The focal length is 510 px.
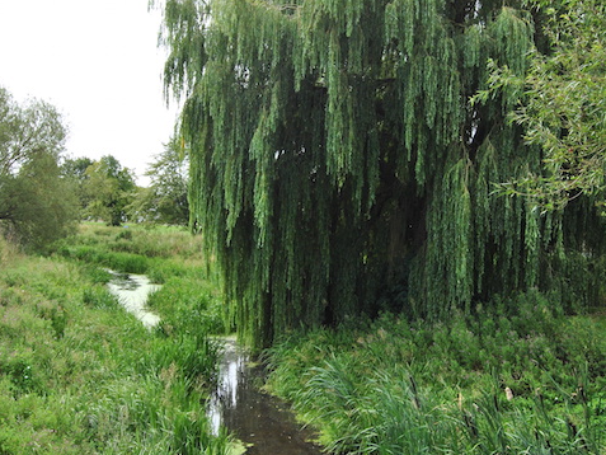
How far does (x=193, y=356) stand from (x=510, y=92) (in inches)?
225

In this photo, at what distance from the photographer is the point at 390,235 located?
823cm

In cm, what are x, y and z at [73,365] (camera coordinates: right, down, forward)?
(-302, 181, 681)

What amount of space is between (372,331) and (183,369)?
9.08 ft

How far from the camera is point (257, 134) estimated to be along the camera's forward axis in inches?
264

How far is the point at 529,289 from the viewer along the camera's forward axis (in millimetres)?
6635

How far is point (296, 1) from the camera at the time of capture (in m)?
7.56

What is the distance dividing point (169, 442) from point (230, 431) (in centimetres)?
128

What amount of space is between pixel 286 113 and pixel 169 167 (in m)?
27.7

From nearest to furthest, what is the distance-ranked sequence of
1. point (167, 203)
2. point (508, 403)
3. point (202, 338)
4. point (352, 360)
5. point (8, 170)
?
1. point (508, 403)
2. point (352, 360)
3. point (202, 338)
4. point (8, 170)
5. point (167, 203)

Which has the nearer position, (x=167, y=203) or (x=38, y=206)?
(x=38, y=206)

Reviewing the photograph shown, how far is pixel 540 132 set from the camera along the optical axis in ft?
11.8

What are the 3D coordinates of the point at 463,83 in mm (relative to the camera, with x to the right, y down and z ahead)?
(2116, -1906, 6571)

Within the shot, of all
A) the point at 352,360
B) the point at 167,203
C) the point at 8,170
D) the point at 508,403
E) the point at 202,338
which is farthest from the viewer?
the point at 167,203

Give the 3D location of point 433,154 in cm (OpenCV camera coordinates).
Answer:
(179, -100, 684)

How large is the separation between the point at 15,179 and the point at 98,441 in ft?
57.2

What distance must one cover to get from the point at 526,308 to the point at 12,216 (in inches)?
768

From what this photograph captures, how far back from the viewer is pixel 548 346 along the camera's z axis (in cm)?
560

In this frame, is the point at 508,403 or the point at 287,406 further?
the point at 287,406

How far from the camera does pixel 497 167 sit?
20.9ft

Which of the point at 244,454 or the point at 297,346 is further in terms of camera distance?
the point at 297,346

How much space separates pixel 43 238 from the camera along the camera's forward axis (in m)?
20.3

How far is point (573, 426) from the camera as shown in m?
3.75
